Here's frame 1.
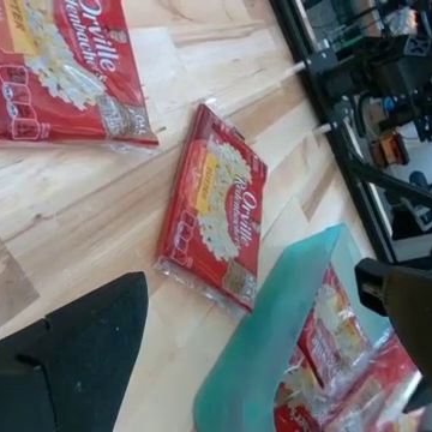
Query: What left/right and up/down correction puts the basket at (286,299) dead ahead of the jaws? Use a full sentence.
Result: To aim the arm at the basket at (286,299), jog it 3.9cm right and 12.7cm down.
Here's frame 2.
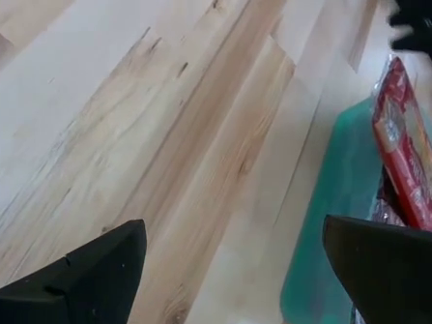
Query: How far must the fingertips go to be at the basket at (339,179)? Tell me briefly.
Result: Distance from the fingertips to the basket at (339,179): 23.2cm.
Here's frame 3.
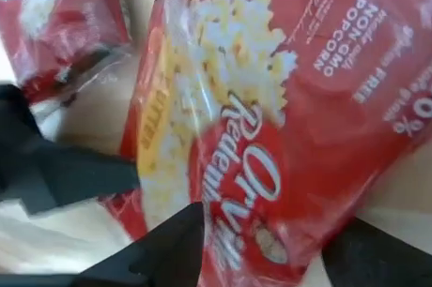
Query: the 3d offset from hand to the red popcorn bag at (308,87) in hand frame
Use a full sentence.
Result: Measured from the fingertips in the gripper frame, the red popcorn bag at (308,87) lies 0.8cm right, 4.7cm up and 1.8cm back.
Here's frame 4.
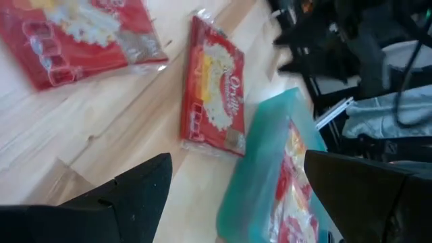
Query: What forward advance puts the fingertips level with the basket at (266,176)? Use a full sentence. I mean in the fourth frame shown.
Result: Along the gripper's pointing direction, the basket at (266,176) lies ahead of the fingertips by 12.4cm.
